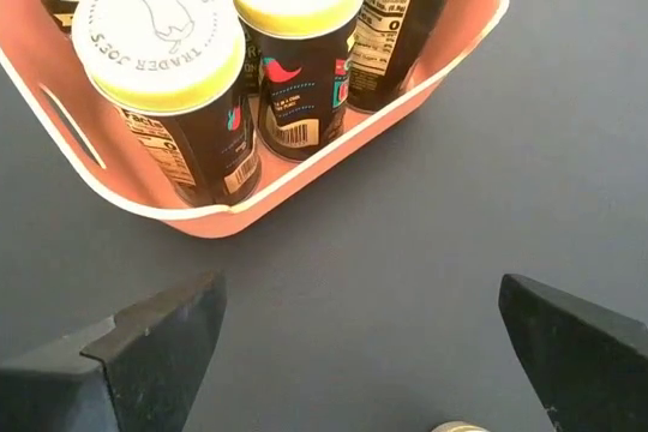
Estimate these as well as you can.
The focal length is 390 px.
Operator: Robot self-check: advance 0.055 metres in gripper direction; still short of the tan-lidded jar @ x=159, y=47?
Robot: no
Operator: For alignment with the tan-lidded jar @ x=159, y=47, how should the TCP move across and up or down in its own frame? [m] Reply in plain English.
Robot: 0.061 metres left and 0.063 metres up in the end effector's frame.
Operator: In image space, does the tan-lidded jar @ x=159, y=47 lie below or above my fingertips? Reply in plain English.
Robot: In the shot, the tan-lidded jar @ x=159, y=47 is above the fingertips.
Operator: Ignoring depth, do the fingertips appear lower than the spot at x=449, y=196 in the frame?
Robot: Yes.
